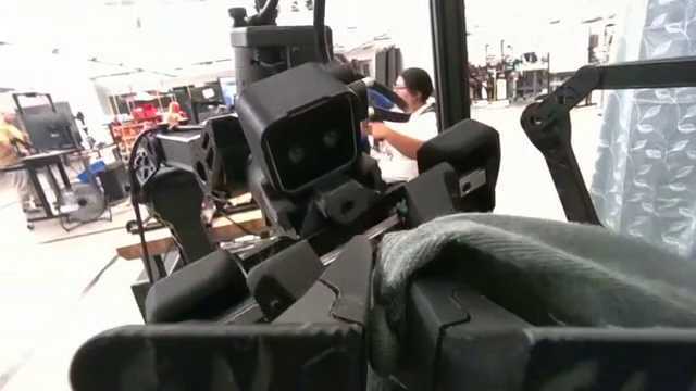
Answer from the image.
Which is further into the scene, the point at (147, 19) or the point at (647, 322)?
a) the point at (647, 322)
b) the point at (147, 19)
Answer: b)
Which is further into the scene, the point at (619, 131) or the point at (443, 310)?
a) the point at (619, 131)
b) the point at (443, 310)
Answer: a)
Which is further into the scene, the cloth located at (522, 273) or the point at (38, 223)?
a) the cloth located at (522, 273)
b) the point at (38, 223)
Answer: b)
Which is further into the scene, the point at (458, 312) or the point at (95, 73)?
a) the point at (95, 73)
b) the point at (458, 312)
Answer: a)
